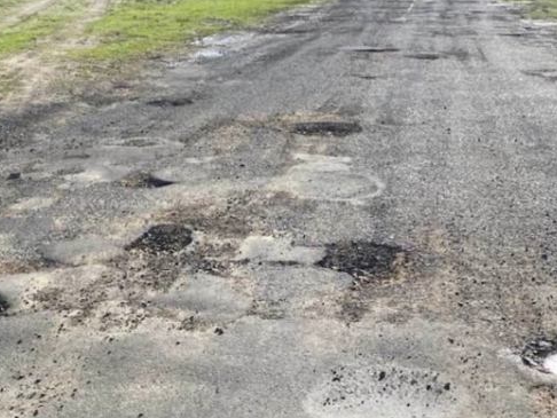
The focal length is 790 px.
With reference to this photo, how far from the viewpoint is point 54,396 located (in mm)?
3544

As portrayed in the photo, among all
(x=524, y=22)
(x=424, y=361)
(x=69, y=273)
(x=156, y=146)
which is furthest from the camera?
(x=524, y=22)

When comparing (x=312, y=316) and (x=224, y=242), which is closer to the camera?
(x=312, y=316)

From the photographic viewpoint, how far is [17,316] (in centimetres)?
428

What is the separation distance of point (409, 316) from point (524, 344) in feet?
2.02

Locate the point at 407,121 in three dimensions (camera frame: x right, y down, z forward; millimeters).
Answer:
(1470, -993, 8954)

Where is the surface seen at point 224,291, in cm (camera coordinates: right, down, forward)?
(-31, 48, 457)

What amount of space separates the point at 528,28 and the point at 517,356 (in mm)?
18702

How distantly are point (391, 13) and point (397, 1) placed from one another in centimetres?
665

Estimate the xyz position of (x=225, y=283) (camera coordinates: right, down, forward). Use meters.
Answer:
(-0.31, 0.44, 4.67)

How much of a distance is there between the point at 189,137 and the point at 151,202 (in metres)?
2.14

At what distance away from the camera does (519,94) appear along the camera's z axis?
35.2 ft

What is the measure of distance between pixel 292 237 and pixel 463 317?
1.48m

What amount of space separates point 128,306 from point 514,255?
2.44 meters

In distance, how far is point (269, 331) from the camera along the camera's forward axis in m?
4.11

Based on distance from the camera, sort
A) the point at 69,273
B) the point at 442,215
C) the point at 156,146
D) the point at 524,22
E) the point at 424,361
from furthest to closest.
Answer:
1. the point at 524,22
2. the point at 156,146
3. the point at 442,215
4. the point at 69,273
5. the point at 424,361

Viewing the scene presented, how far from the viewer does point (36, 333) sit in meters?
4.10

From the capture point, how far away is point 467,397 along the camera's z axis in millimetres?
3515

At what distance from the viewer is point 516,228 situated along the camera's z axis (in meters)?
5.54

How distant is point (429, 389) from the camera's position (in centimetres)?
358

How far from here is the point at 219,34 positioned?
1804 centimetres
